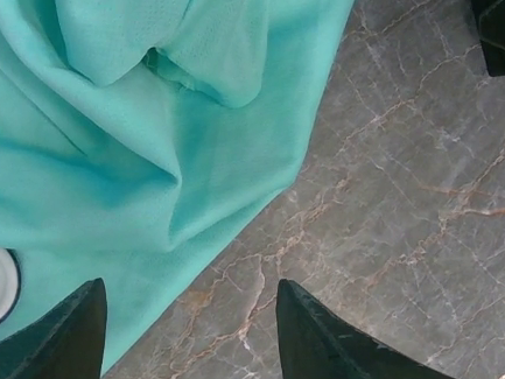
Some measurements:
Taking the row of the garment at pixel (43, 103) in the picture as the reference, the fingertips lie below it.
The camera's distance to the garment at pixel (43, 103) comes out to 199 mm.
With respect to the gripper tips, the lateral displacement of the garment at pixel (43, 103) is 59 mm to the left.
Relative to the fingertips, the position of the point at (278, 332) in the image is lower.
